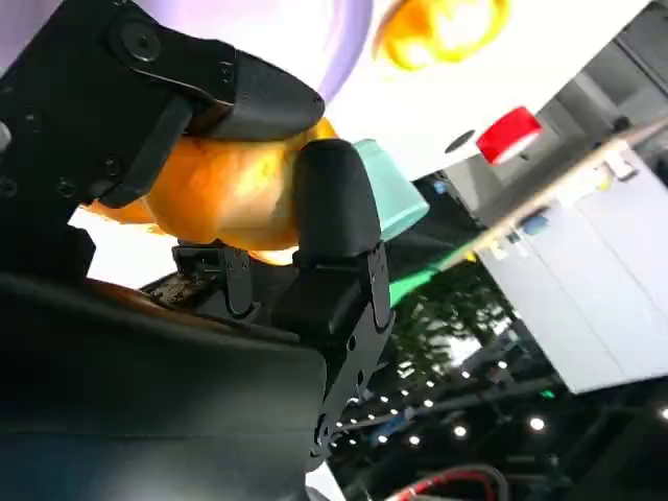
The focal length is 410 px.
farther from camera: the spot at [586, 462] or the spot at [469, 446]?
Answer:
The spot at [469, 446]
How far from the camera would you say the spot at [595, 120] is, in m? Round it.
Answer:
Approximately 1.7 m
From the spot at [595, 120], how far is the spot at [497, 262], in m? Round it.
Answer:
Approximately 1.0 m
